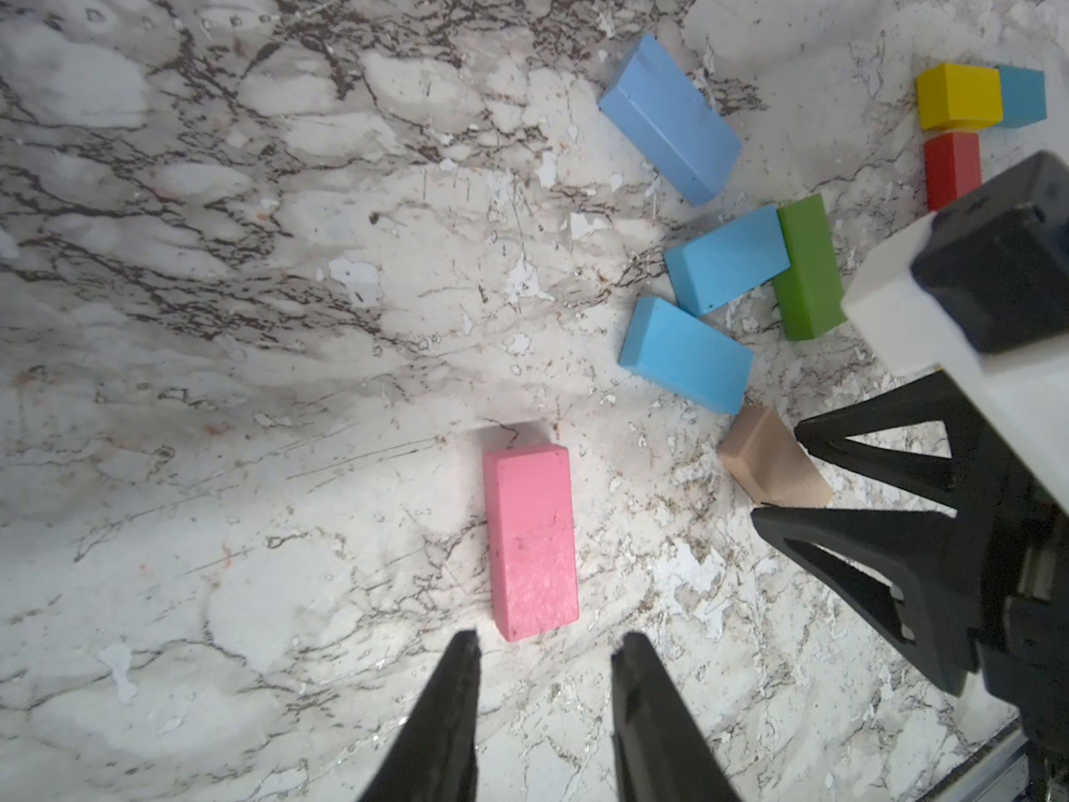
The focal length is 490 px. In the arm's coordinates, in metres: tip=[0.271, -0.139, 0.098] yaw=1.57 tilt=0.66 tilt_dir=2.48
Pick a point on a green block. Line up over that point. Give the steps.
Green block: pixel (807, 267)
Spot straight below the gripper: (437, 534)
Error right in the image: about 0.169 m
Error up in the image: about 0.102 m
Image right, in the arm's axes = (cos(yaw), sin(yaw)) = (cos(1.57), sin(1.57)) = (0.001, 1.000)
Image up, in the arm's axes = (-sin(yaw), cos(yaw)) = (-1.000, 0.001)
Move = error right * image right + error up * image up = 0.169 * (0.001, 1.000) + 0.102 * (-1.000, 0.001) = (-0.102, 0.169) m
New position = tip + move = (0.271, -0.139) + (-0.102, 0.169) = (0.169, 0.030) m
Length of the move = sqrt((-0.102)^2 + 0.169^2) = 0.197 m
Lined up to begin with (within 0.02 m)? 0.197 >= 0.02, so no
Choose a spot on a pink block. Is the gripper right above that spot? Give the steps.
Pink block: pixel (532, 542)
Spot straight below the gripper: (437, 534)
Error right in the image: about 0.029 m
Error up in the image: about -0.002 m
Image right, in the arm's axes = (cos(yaw), sin(yaw)) = (cos(1.57), sin(1.57)) = (0.001, 1.000)
Image up, in the arm's axes = (-sin(yaw), cos(yaw)) = (-1.000, 0.001)
Move = error right * image right + error up * image up = 0.029 * (0.001, 1.000) + (-0.002) * (-1.000, 0.001) = (0.002, 0.029) m
New position = tip + move = (0.271, -0.139) + (0.002, 0.029) = (0.273, -0.110) m
Length of the move = sqrt(0.002^2 + 0.029^2) = 0.029 m
Lined up (within 0.02 m)? 0.029 >= 0.02, so no
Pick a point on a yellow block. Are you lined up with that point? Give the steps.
Yellow block: pixel (960, 95)
Spot straight below the gripper: (437, 534)
Error right in the image: about 0.296 m
Error up in the image: about 0.207 m
Image right, in the arm's axes = (cos(yaw), sin(yaw)) = (cos(1.57), sin(1.57)) = (0.001, 1.000)
Image up, in the arm's axes = (-sin(yaw), cos(yaw)) = (-1.000, 0.001)
Move = error right * image right + error up * image up = 0.296 * (0.001, 1.000) + 0.207 * (-1.000, 0.001) = (-0.207, 0.296) m
New position = tip + move = (0.271, -0.139) + (-0.207, 0.296) = (0.064, 0.157) m
Length of the move = sqrt((-0.207)^2 + 0.296^2) = 0.361 m
Lined up (within 0.02 m)? 0.361 >= 0.02, so no
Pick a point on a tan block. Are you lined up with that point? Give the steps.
Tan block: pixel (765, 458)
Spot straight below the gripper: (437, 534)
Error right in the image: about 0.143 m
Error up in the image: about 0.019 m
Image right, in the arm's axes = (cos(yaw), sin(yaw)) = (cos(1.57), sin(1.57)) = (0.001, 1.000)
Image up, in the arm's axes = (-sin(yaw), cos(yaw)) = (-1.000, 0.001)
Move = error right * image right + error up * image up = 0.143 * (0.001, 1.000) + 0.019 * (-1.000, 0.001) = (-0.019, 0.143) m
New position = tip + move = (0.271, -0.139) + (-0.019, 0.143) = (0.252, 0.004) m
Length of the move = sqrt((-0.019)^2 + 0.143^2) = 0.144 m
Lined up (within 0.02 m)? 0.144 >= 0.02, so no
